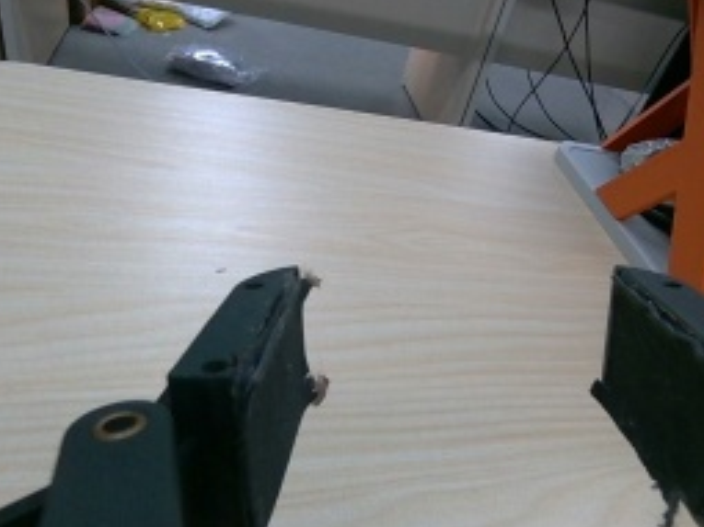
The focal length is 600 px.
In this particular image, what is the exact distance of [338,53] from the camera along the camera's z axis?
2.373 meters

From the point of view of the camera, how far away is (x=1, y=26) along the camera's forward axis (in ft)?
4.837

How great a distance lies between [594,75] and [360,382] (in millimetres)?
1771

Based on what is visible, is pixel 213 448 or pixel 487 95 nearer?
pixel 213 448

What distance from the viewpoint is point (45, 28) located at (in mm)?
1728

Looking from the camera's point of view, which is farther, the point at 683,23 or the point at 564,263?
the point at 683,23

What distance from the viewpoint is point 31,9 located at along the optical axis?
1.602 m

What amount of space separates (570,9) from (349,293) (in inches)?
62.92

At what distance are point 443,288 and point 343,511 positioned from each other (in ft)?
0.477

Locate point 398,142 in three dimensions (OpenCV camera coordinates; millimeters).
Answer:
(37, -93, 459)

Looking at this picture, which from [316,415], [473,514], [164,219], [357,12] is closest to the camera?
[473,514]

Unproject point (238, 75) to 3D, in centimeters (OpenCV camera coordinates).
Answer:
(-35.1, -59.3, 193.6)

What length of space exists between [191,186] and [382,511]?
216 millimetres

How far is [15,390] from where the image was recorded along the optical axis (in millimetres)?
230

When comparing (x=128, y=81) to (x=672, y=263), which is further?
(x=128, y=81)

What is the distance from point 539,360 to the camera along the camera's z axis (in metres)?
0.300

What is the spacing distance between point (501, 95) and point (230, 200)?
2.064 metres

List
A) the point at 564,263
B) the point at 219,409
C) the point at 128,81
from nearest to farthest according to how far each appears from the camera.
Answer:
the point at 219,409 → the point at 564,263 → the point at 128,81

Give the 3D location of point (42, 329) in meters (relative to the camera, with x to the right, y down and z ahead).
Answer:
(-0.124, 0.027, 0.253)

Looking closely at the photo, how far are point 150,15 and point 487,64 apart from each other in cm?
122.1

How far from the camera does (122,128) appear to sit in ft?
1.270

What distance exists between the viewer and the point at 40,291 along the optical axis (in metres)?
0.269

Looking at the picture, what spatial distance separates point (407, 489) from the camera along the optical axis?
22.8 cm
